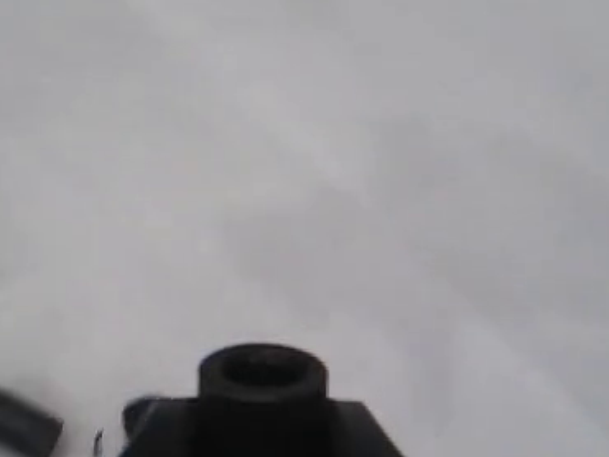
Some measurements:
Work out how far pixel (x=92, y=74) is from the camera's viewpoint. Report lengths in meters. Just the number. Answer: 0.461
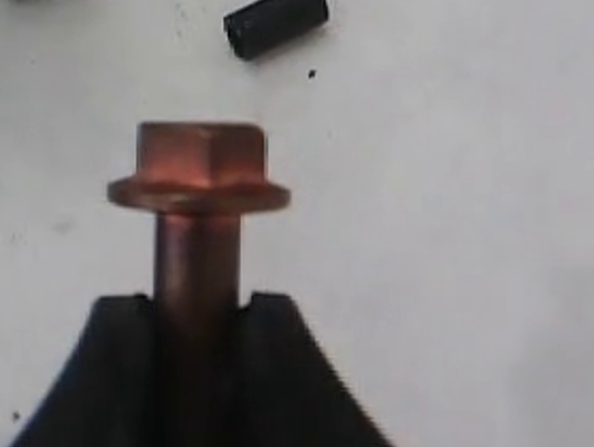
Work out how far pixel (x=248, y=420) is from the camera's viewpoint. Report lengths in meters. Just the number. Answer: 0.097
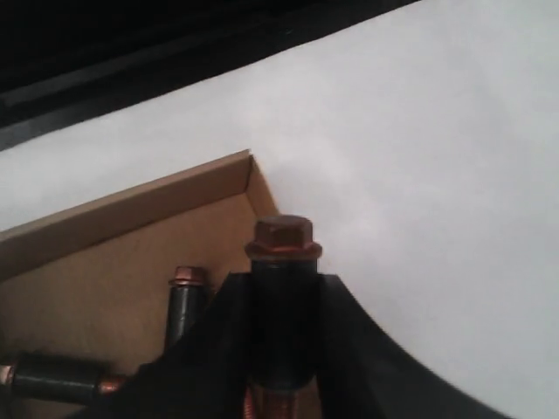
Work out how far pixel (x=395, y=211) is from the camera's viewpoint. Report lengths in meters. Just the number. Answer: 0.277
